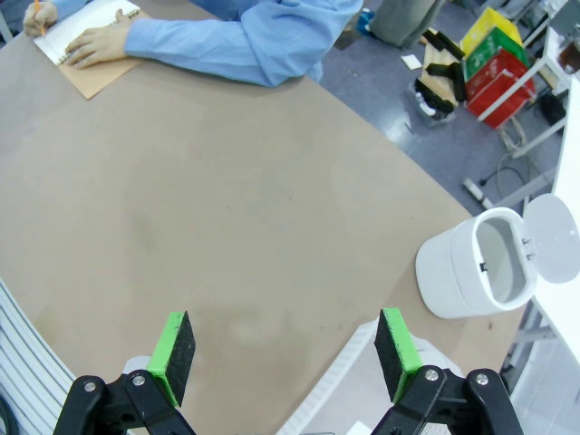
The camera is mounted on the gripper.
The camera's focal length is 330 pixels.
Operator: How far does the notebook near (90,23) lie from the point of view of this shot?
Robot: 49.7 centimetres
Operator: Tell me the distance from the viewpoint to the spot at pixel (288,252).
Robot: 44.6 centimetres
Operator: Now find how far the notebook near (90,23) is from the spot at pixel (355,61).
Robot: 163.4 centimetres
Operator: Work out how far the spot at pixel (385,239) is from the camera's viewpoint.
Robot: 48.1 centimetres
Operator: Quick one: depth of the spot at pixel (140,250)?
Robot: 40.6 centimetres
